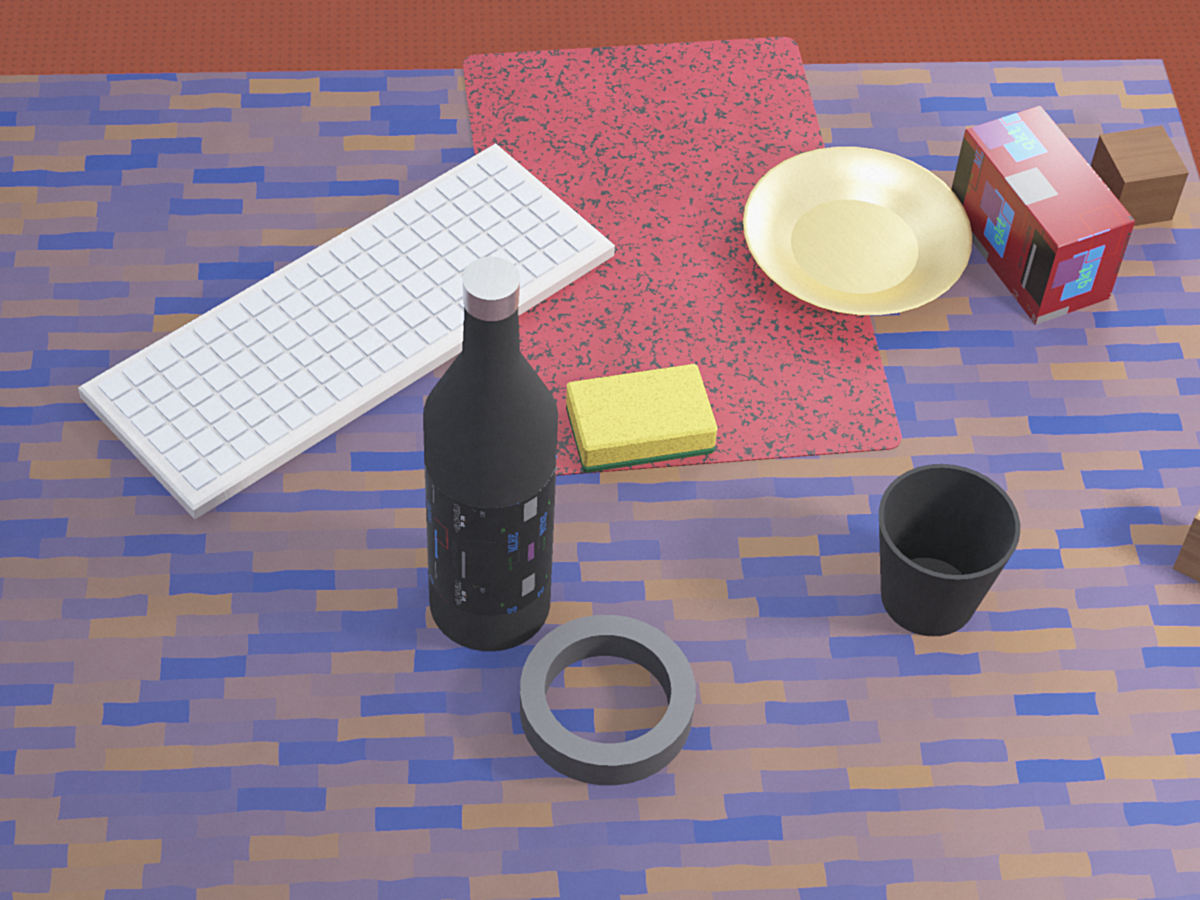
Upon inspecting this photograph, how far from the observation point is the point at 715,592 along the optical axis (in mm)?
1417

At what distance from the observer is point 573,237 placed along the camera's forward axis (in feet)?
5.160

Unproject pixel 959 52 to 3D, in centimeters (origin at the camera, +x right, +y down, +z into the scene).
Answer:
(45.7, -50.5, 285.4)

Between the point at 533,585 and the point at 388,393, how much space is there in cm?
21.6

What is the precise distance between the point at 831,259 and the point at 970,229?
0.329 ft

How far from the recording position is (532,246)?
1.566 metres

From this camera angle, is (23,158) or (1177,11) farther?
(1177,11)

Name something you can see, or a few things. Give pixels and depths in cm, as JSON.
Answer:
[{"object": "cup", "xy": [944, 540], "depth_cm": 142.2}, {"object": "sponge", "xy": [640, 418], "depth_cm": 146.3}]

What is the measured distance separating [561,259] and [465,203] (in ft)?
0.280

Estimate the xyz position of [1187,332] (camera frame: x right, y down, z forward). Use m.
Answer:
(0.410, -0.082, 1.566)

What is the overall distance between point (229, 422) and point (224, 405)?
1.5 cm

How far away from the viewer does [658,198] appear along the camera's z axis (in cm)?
162.3

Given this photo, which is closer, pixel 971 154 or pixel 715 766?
pixel 715 766

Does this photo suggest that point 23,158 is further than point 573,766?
Yes

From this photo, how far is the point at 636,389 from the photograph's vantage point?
1.478 meters

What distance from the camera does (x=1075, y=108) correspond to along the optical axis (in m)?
1.700

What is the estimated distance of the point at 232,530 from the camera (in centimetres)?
143.1

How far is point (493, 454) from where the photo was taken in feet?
4.040
